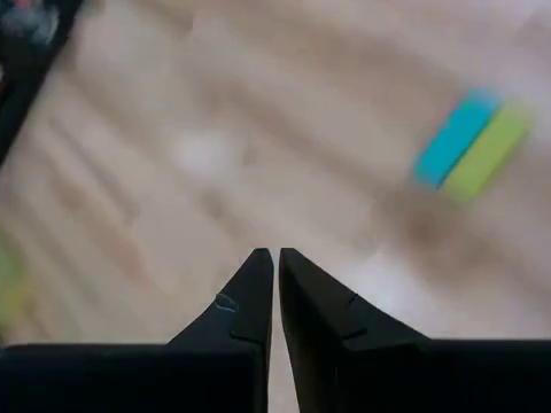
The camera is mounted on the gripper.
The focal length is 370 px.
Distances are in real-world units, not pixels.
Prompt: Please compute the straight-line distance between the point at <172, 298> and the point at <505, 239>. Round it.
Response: They're about 31 centimetres apart.

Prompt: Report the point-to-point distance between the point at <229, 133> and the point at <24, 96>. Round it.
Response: Around 36 centimetres.

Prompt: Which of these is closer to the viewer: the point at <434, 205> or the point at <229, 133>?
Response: That's the point at <434, 205>.

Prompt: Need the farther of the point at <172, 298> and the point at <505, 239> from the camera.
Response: The farther one is the point at <172, 298>.

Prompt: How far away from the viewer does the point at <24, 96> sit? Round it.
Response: Roughly 53 centimetres.

